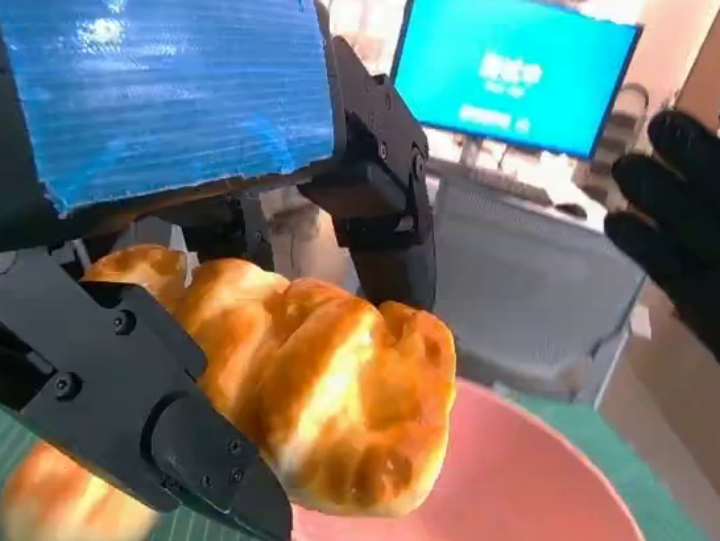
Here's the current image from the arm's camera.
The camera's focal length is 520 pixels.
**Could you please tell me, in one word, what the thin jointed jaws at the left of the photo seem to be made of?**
Metal

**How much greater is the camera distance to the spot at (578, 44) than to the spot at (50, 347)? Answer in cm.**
106.1

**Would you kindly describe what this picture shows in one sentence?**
A dark robotic gripper holds a golden-brown piece of bread near a pink dish on a green surface, with a grey chair and a lit monitor on a desk in the background.

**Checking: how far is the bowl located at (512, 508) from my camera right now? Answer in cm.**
33.2

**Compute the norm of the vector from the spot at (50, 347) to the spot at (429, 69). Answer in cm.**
114.2

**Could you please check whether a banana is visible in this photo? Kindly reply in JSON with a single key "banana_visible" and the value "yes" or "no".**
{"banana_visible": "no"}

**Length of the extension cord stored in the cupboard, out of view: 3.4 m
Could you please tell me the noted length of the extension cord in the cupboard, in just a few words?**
It is 3.4 m.

